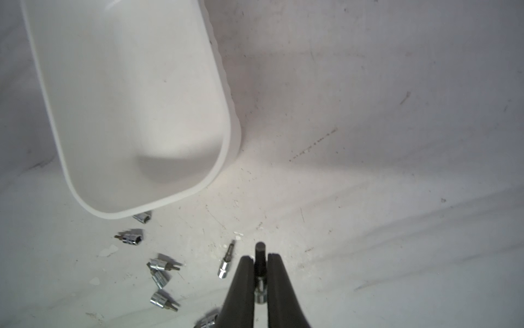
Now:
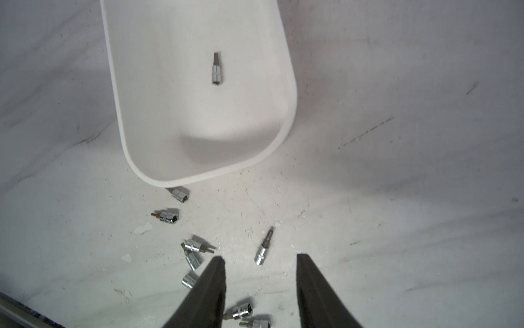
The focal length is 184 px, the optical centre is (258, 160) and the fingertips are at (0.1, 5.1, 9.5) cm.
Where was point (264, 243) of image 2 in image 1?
[225, 257]
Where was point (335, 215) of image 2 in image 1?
[290, 225]
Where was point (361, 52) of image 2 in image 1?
[305, 65]
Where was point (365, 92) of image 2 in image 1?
[310, 105]
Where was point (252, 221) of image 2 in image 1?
[213, 236]
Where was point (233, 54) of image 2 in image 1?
[175, 72]
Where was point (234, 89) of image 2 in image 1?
[180, 106]
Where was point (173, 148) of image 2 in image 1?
[130, 171]
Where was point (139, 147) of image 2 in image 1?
[87, 183]
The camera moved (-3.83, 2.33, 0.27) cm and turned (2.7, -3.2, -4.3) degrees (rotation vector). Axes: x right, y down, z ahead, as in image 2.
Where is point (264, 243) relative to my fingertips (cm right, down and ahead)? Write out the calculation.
Same point in image 1: (225, 257)
Lens distortion: small
Corrected for the turn = (225, 257) rotated by (-2.7, 3.2, 4.3) degrees = (227, 265)
Parallax in x = 227 - 264 = -37 px
Pixels from centre = 227 - 258 = -31 px
Depth = (focal length * move right - pixels from centre * move ahead) / parallax = (184 * (-3.83) - (-31) * 0.27) / (-37) = (-704.72 - (-8.37)) / (-37) = -696.35 / (-37) = 18.8 cm
Right of the camera ≈ 0.5 cm
Down from the camera ≈ 8.0 cm
Offset = (right, down, depth) - fingertips = (0.5, 8.0, 18.8) - (0.1, 5.1, 9.5) = (0.4, 2.9, 9.3) cm
If I closed now, would that point be between the fingertips? no
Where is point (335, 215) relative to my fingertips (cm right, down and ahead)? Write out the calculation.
Same point in image 1: (290, 225)
Lens distortion: small
Corrected for the turn = (290, 225) rotated by (-2.7, 3.2, 4.3) degrees = (296, 238)
Parallax in x = 296 - 335 = -39 px
Pixels from centre = 296 - 258 = 38 px
Depth = (focal length * move right - pixels from centre * move ahead) / parallax = (184 * (-3.83) - 38 * 0.27) / (-39) = (-704.72 - 10.26) / (-39) = -714.98 / (-39) = 18.3 cm
Right of the camera ≈ 7.6 cm
Down from the camera ≈ 5.2 cm
Offset = (right, down, depth) - fingertips = (7.6, 5.2, 18.3) - (0.1, 5.1, 9.5) = (7.5, 0.1, 8.8) cm
If I closed now, would that point be between the fingertips? no
